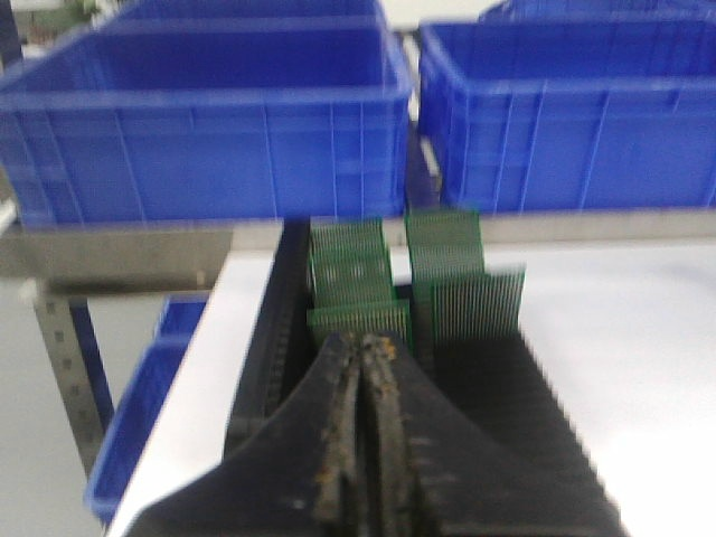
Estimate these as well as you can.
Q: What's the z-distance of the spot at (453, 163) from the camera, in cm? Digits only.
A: 59.6
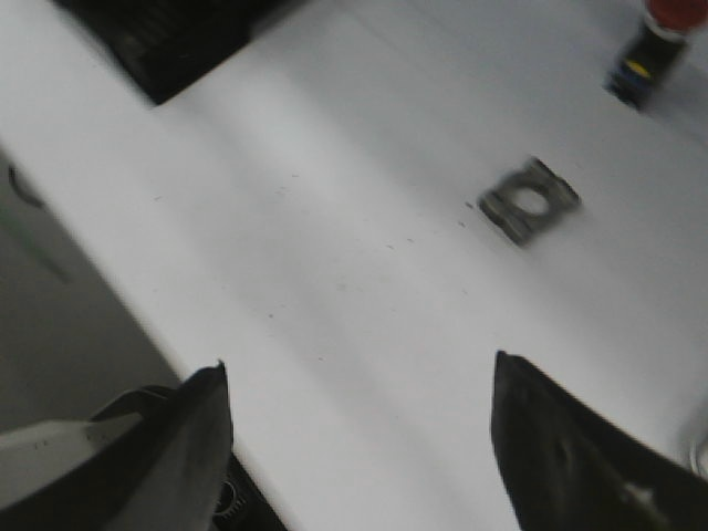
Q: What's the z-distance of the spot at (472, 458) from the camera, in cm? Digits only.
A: 30.6
